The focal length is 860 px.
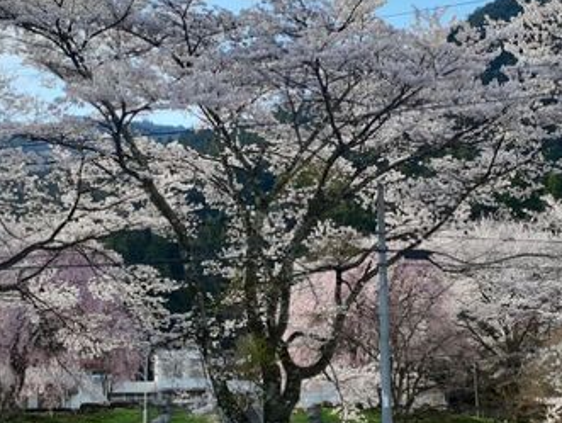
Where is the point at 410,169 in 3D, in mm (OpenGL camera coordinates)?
(3141, 1029, -20814)

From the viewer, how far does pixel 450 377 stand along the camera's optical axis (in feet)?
97.2

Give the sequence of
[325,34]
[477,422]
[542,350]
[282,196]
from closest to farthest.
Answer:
[325,34] < [282,196] < [542,350] < [477,422]

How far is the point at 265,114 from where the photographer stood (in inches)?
766

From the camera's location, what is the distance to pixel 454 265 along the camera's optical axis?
67.1 feet

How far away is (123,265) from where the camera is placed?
2256 cm

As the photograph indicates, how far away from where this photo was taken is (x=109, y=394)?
5412 cm

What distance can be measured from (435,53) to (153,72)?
5.67 metres

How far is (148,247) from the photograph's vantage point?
50.7m

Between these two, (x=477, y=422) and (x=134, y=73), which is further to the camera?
(x=477, y=422)

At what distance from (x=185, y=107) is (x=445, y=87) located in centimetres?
528

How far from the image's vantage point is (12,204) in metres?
22.6

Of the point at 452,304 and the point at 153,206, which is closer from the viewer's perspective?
the point at 153,206

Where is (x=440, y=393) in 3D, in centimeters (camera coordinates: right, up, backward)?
(667, -758, -3494)

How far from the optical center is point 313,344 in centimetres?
2644

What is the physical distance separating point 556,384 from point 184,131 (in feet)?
42.4

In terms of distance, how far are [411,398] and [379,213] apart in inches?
337

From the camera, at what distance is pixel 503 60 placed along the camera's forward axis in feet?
76.9

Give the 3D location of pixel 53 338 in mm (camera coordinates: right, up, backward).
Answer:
(-7409, -4197, -28599)

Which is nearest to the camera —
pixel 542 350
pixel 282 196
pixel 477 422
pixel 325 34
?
pixel 325 34

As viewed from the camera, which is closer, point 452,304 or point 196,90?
point 196,90

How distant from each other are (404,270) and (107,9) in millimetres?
13721

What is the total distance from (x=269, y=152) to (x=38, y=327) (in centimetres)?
1199
